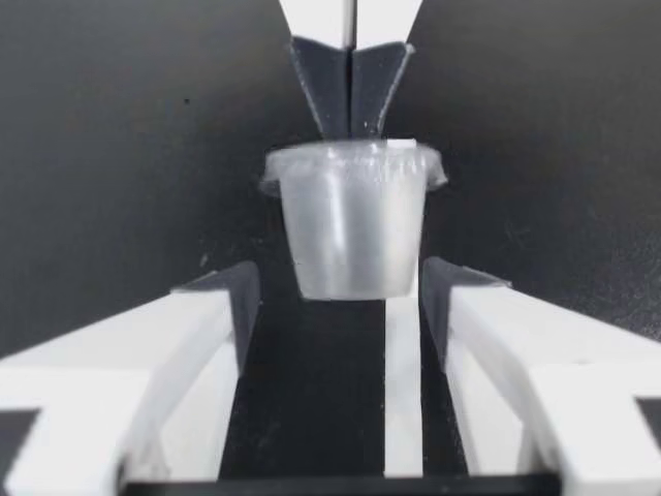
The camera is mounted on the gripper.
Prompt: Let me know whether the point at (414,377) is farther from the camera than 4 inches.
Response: yep

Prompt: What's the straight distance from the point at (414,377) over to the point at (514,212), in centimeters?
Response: roughly 5.3 centimeters

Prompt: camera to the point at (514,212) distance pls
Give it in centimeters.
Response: Around 17.6 centimeters.

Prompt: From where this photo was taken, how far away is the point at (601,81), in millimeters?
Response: Estimated at 193 millimeters.

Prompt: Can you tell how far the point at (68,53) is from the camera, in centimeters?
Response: Approximately 20.4 centimeters.

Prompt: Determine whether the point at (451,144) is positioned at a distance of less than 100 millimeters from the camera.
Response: nope

